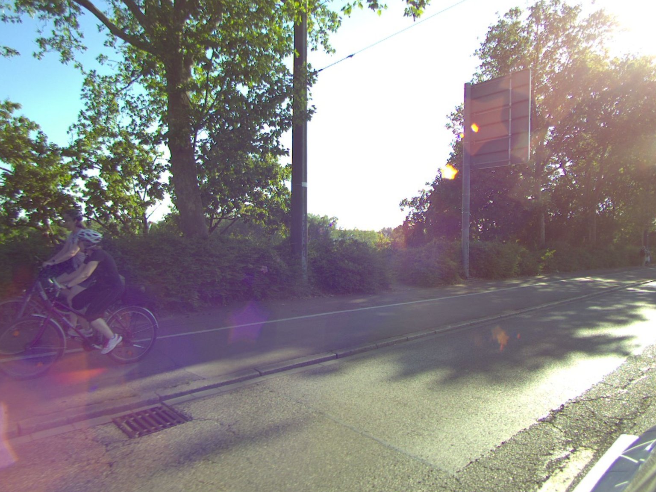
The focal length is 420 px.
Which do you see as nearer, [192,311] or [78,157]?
[192,311]

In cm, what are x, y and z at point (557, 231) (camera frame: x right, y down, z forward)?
(1604, -101, 3141)

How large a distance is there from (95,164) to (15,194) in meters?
3.59

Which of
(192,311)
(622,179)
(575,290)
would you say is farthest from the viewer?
(622,179)

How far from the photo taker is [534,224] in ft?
102

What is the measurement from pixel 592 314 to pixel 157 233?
9478 millimetres

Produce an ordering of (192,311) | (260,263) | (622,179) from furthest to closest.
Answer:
1. (622,179)
2. (260,263)
3. (192,311)

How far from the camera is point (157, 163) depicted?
10103 millimetres

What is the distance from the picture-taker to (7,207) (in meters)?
12.5

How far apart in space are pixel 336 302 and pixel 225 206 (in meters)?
7.12

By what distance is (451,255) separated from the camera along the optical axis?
16.7 m

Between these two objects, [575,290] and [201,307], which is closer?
[201,307]

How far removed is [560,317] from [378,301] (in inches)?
151

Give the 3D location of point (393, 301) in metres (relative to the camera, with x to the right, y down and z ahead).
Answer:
(1.58, 1.30, 10.50)

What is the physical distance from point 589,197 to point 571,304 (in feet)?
99.0

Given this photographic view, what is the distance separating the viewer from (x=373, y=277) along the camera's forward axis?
12666 millimetres

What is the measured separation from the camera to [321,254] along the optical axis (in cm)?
1256

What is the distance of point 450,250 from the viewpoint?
57.3 ft

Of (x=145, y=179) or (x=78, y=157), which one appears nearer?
(x=78, y=157)

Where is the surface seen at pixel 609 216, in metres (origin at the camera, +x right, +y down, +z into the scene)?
(22.78, -2.35, 36.59)

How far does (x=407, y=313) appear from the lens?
890cm

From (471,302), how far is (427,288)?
2837mm

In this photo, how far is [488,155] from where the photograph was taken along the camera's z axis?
58.3 ft
